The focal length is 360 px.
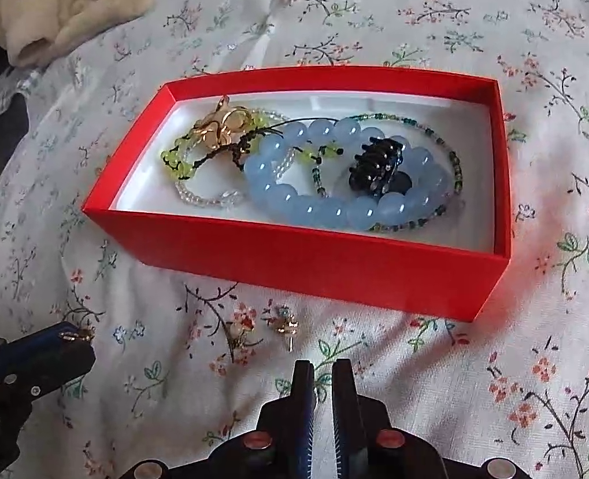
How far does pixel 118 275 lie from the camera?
197 millimetres

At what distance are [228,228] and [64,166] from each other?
0.858 ft

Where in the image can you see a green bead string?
(181, 161)

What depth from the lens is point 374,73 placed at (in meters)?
0.150

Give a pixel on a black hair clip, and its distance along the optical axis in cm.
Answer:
[376, 161], 12.7 cm

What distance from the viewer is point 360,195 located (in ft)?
0.431

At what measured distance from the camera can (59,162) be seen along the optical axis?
29.3cm

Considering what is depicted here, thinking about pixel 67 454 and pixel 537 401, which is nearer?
pixel 537 401

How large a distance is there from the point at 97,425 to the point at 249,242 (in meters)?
0.140

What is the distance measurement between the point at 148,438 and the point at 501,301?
178 millimetres

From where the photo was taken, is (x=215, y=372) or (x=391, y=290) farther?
(x=215, y=372)

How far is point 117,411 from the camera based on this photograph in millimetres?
158

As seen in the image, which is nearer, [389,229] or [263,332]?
[389,229]

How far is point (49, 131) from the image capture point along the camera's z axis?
380 millimetres

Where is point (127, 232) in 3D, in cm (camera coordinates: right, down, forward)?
(-8.1, -0.5, 15.9)

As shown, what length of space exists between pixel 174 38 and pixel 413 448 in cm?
42.6

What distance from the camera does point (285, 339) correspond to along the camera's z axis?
15.4 centimetres

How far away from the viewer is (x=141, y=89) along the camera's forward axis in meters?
0.291

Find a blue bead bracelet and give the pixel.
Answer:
(315, 202)

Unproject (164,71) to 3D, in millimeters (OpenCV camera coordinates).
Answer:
(-123, -159, 293)
